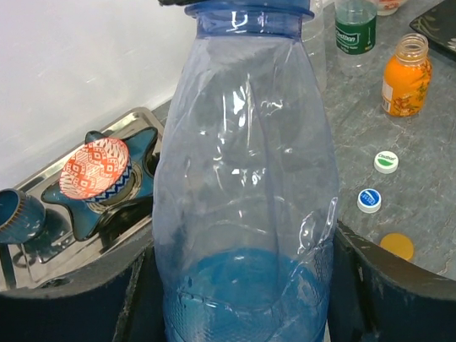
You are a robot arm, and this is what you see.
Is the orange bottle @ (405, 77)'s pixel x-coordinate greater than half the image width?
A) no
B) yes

B

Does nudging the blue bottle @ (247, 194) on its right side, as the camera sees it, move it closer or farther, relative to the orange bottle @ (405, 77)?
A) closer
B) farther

B

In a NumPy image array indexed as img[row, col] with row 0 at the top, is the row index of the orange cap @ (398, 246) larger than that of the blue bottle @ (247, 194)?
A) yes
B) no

A

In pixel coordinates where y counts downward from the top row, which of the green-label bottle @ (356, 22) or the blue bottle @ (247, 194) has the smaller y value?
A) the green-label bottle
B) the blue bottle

A

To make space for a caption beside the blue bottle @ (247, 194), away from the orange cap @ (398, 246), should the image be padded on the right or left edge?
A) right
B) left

B

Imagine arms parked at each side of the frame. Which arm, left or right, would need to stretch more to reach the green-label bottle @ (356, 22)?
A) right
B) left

B

